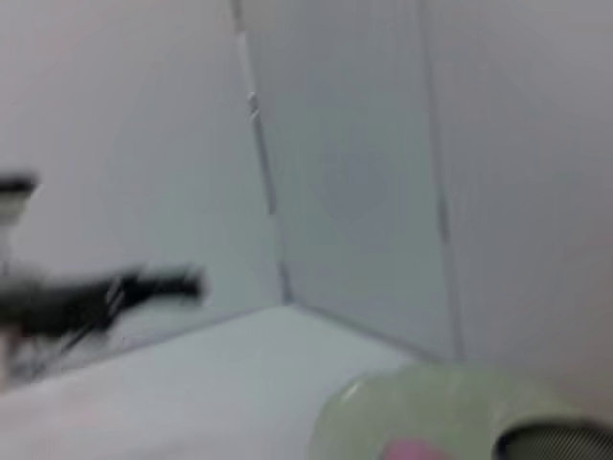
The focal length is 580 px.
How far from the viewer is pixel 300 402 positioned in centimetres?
64.3

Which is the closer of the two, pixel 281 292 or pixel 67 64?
pixel 67 64

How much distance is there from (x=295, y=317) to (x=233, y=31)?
461 millimetres

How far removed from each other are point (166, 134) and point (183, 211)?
0.122 m

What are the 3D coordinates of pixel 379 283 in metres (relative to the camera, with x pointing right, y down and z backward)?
(0.091, 0.070, -0.786)

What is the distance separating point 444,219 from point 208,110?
0.441m

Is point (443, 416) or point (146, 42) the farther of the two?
point (146, 42)

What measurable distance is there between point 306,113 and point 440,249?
30.7 centimetres

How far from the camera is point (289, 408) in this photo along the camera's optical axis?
63.4 centimetres

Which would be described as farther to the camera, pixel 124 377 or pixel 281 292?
pixel 281 292

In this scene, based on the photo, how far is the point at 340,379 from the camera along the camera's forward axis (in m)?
0.686

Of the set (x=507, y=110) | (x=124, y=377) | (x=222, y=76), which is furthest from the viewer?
(x=222, y=76)

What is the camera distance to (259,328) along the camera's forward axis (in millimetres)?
891

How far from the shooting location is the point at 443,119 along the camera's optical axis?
63.0 cm

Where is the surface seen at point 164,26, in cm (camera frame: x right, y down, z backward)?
(-22.0, -30.4, -86.6)

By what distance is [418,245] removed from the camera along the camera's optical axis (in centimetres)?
71.2

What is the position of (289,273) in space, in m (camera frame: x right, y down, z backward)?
(-0.040, 0.073, -1.007)

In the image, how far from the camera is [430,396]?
0.574 meters

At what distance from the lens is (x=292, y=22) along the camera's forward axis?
0.829 meters

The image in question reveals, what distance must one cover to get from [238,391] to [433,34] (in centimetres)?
45.8

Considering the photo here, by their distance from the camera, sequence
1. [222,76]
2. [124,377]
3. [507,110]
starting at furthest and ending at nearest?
[222,76], [124,377], [507,110]

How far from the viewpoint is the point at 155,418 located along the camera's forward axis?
655 mm

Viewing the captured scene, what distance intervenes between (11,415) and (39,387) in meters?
0.072
